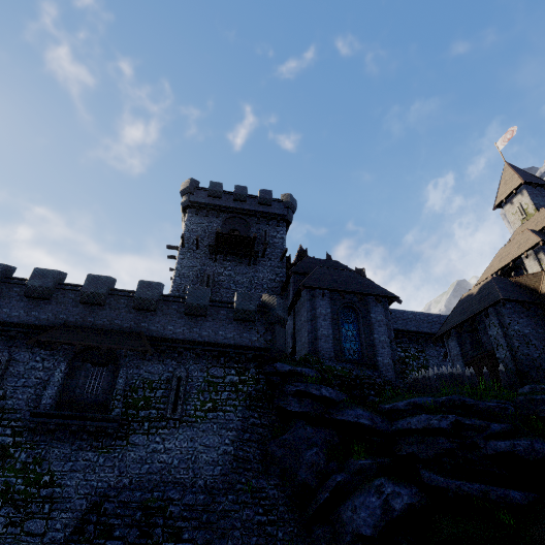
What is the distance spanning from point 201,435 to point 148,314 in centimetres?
743

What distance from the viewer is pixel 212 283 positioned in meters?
27.8

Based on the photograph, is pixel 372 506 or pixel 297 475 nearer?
pixel 372 506

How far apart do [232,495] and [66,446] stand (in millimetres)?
8365

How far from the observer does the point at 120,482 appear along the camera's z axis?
15.2 m

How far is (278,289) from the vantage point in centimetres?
2907

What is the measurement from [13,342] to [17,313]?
5.27 feet

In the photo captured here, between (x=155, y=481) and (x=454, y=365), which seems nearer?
(x=155, y=481)

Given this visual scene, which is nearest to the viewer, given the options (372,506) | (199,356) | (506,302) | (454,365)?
(372,506)

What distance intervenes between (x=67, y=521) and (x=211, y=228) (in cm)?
2304

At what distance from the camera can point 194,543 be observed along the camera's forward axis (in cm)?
1418

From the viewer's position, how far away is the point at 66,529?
13.9 m

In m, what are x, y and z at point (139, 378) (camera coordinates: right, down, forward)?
(-7.32, 5.82, 17.77)

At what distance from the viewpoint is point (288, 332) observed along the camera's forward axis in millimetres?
26521

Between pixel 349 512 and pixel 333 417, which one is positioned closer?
pixel 349 512

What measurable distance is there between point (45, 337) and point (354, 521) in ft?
56.1

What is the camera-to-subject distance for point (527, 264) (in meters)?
26.9

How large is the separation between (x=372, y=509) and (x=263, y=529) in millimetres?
5168

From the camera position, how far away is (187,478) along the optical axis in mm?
15819

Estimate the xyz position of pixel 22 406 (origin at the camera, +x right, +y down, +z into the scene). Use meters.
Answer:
(-12.55, 6.70, 15.95)

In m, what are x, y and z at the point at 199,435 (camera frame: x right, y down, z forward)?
(-3.82, 8.45, 16.91)

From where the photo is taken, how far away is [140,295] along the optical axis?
1933cm

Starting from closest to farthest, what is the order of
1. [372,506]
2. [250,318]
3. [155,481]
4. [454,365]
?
[372,506] < [155,481] < [250,318] < [454,365]
